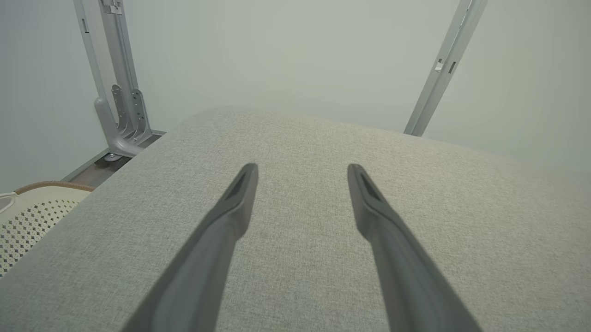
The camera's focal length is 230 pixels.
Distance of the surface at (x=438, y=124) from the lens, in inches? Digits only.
30.3
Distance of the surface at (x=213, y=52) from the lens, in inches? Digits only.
27.6
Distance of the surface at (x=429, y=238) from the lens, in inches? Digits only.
9.6
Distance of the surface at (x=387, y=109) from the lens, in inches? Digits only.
29.6
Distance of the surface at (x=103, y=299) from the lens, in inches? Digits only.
6.5
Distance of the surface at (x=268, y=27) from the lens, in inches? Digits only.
25.5
